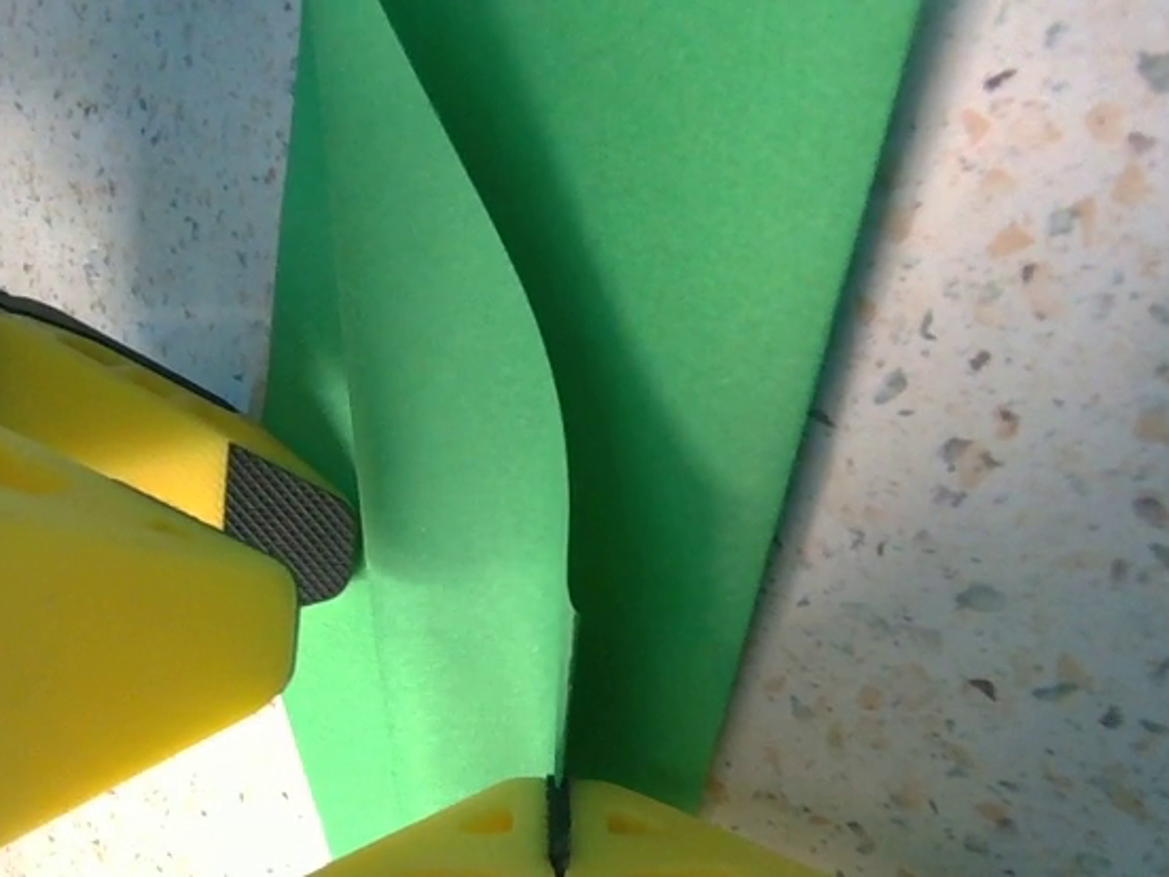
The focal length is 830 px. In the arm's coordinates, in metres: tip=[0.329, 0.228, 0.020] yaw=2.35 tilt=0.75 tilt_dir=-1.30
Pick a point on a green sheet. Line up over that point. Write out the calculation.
Green sheet: pixel (668, 159)
Going straight down, the gripper lands at: (615, 794)
Error right in the image ≈ 0.009 m
Error up in the image ≈ 0.071 m
Image right, in the arm's axes = (cos(yaw), sin(yaw)) = (cos(2.35), sin(2.35)) = (-0.703, 0.711)
Image up, in the arm's axes = (-sin(yaw), cos(yaw)) = (-0.711, -0.703)
Move = error right × image right + error up × image up = 0.009 × (-0.703, 0.711) + 0.071 × (-0.711, -0.703) = (-0.057, -0.044) m
New position = tip + move = (0.329, 0.228) + (-0.057, -0.044) = (0.272, 0.184) m
Length of the move = √((-0.057)² + (-0.044)²) = 0.072 m
Lined up already (within 0.02 m)? 0.072 ≥ 0.02, so no
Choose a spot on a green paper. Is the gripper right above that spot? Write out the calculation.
Green paper: pixel (409, 382)
Going straight down, the gripper lands at: (615, 794)
Error right in the image ≈ -0.028 m
Error up in the image ≈ 0.050 m
Image right, in the arm's axes = (cos(yaw), sin(yaw)) = (cos(2.35), sin(2.35)) = (-0.703, 0.711)
Image up, in the arm's axes = (-sin(yaw), cos(yaw)) = (-0.711, -0.703)
Move = error right × image right + error up × image up = -0.028 × (-0.703, 0.711) + 0.050 × (-0.711, -0.703) = (-0.016, -0.055) m
New position = tip + move = (0.329, 0.228) + (-0.016, -0.055) = (0.313, 0.173) m
Length of the move = √((-0.016)² + (-0.055)²) = 0.057 m
Lined up (within 0.02 m)? 0.057 ≥ 0.02, so no
